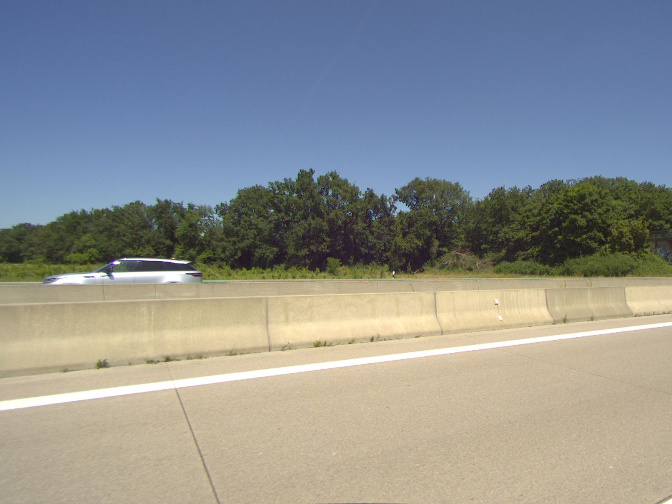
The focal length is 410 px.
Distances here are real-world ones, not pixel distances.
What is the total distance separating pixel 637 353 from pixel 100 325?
320 inches

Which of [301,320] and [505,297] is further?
[505,297]

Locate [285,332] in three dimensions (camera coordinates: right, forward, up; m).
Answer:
(-0.81, 6.80, -1.25)

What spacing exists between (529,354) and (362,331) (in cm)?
278

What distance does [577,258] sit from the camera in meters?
63.8

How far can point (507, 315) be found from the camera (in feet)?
29.9

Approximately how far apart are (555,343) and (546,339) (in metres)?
0.50

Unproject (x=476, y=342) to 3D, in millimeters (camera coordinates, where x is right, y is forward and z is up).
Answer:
(2430, 7002, -1519)

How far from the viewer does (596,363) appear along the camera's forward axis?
18.7 ft

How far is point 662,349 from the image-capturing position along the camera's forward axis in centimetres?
657

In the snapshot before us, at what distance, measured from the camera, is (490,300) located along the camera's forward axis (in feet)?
29.7

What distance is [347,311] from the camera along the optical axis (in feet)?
24.3

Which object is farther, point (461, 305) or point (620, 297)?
point (620, 297)

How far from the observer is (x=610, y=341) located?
722cm

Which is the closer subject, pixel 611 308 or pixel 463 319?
pixel 463 319

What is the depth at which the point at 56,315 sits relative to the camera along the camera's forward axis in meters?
5.59

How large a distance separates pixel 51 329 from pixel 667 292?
16006 millimetres

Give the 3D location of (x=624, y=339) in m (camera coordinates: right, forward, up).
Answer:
(5.53, 7.53, -1.61)

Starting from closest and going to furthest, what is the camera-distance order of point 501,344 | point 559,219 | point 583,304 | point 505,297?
point 501,344 → point 505,297 → point 583,304 → point 559,219

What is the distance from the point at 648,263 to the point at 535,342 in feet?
221

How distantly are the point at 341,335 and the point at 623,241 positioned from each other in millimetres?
69491

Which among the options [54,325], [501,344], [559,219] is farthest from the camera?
[559,219]

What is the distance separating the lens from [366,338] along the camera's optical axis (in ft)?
24.2
